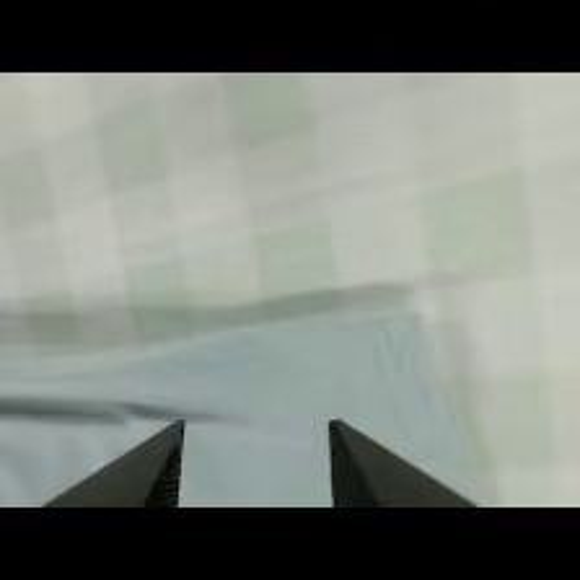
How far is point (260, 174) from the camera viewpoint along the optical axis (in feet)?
0.925

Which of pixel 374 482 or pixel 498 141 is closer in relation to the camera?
pixel 374 482

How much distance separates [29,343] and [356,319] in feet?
0.698

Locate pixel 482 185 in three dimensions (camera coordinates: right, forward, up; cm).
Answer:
(9.4, 24.1, 5.6)

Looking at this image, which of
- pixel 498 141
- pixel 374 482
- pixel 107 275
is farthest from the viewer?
pixel 107 275

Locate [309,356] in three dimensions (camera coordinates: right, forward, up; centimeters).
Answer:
(2.8, 29.1, -1.7)

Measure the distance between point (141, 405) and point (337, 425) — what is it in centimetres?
18.0

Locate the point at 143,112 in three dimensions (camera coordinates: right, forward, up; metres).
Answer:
(-0.055, 0.305, 0.108)

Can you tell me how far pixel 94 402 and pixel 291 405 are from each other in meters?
0.130

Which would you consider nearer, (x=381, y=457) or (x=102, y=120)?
(x=381, y=457)

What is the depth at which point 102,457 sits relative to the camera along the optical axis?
36.5cm

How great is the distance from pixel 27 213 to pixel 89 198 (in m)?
0.049

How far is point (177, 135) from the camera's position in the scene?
0.298 metres

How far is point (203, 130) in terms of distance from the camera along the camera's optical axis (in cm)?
29.1

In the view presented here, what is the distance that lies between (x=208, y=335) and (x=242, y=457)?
68mm

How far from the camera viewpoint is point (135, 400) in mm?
345

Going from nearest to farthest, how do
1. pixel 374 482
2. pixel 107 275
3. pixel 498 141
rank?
pixel 374 482, pixel 498 141, pixel 107 275

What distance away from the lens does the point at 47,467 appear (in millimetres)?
388

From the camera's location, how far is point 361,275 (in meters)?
0.271

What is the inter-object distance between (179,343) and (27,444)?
0.146m

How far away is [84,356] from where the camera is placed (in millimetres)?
357

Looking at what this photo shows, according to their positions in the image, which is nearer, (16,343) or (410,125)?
(410,125)

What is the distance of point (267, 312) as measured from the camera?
29.6 cm
